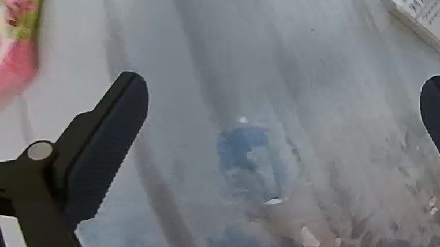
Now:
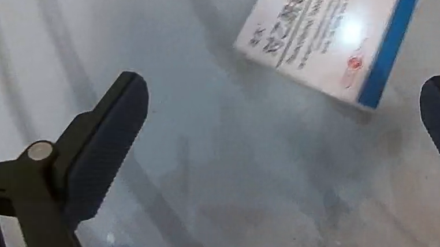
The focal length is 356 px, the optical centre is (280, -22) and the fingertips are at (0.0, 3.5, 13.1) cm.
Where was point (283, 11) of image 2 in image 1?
out of view
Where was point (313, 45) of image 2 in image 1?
[438, 12]
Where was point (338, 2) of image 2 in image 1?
out of view
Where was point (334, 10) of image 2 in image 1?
out of view
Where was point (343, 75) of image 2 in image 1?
out of view
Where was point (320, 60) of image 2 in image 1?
out of view
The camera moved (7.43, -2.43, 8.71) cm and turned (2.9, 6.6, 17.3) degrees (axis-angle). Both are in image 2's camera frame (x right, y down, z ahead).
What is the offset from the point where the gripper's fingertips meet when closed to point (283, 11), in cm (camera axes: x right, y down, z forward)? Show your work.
In image 1: out of view, so can't triangulate
Estimated depth ≈ 16.7 cm
Right of the camera = (x - centre x) × depth / focal length = (283 - 280) × 16.7 / 356 = 0.1 cm
Down from the camera = (y - centre y) × depth / focal length = (11 - (-22)) × 16.7 / 356 = 1.5 cm
Offset = (right, down, depth) - fingertips = (0.1, 1.5, 16.7) - (0.0, 3.5, 13.1) = (0.1, -2.0, 3.6) cm
Between the fingers? no
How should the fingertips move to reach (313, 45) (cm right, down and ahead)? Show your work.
In image 1: (438, 12)
Lens distortion: too large to triangulate
Estimated depth ≈ 15.8 cm
Right of the camera = (x - centre x) × depth / focal length = (313 - 280) × 15.8 / 356 = 1.5 cm
Down from the camera = (y - centre y) × depth / focal length = (45 - (-22)) × 15.8 / 356 = 3.0 cm
Offset = (right, down, depth) - fingertips = (1.5, 3.0, 15.8) - (0.0, 3.5, 13.1) = (1.5, -0.5, 2.7) cm
Between the fingers? no
